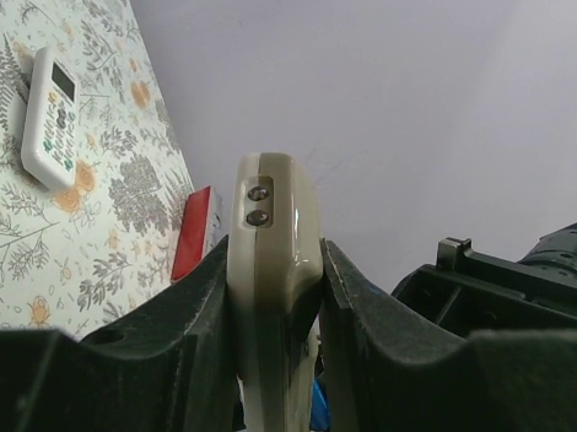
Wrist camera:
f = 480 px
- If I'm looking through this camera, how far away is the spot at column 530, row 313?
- Roughly 0.198 m.
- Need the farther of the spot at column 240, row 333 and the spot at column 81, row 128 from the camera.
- The spot at column 81, row 128.
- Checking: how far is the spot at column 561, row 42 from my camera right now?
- Roughly 0.739 m.
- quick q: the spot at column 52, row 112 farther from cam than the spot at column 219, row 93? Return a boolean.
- False
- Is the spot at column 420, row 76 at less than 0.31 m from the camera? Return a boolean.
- False
